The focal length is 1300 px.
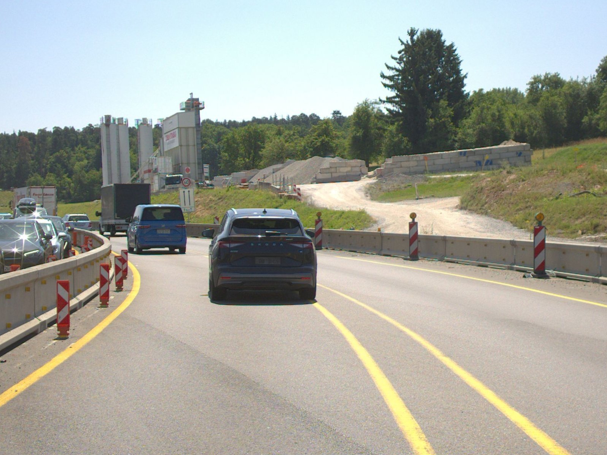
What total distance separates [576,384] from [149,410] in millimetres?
3876

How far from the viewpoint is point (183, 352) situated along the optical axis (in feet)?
46.5

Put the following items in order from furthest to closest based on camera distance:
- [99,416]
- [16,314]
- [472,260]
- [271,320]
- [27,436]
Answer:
[472,260], [271,320], [16,314], [99,416], [27,436]

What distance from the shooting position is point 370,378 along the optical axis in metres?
12.0

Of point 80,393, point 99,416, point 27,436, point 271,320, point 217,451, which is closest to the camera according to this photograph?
point 217,451

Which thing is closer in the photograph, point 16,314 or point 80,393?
point 80,393

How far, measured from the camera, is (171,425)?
939 centimetres

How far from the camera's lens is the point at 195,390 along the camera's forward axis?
11261 millimetres

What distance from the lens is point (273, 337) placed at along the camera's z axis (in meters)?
15.9

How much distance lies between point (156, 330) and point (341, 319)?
2.97 meters

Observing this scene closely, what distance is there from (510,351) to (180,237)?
34778 mm

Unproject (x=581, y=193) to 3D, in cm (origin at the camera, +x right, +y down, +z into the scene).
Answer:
(1614, -198, 7544)

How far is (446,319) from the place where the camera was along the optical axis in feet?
60.8

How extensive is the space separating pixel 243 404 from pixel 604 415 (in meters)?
2.82

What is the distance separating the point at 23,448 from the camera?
8.50 m

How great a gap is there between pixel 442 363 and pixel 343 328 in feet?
13.2

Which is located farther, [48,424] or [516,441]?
[48,424]

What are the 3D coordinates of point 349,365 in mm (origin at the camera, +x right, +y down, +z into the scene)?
(464, 1374, 13109)

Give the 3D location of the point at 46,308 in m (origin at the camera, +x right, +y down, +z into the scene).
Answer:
(-3.28, 1.03, 16.69)

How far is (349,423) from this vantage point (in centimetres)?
940

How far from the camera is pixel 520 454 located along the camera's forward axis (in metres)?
8.26

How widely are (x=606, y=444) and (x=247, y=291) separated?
1338 centimetres
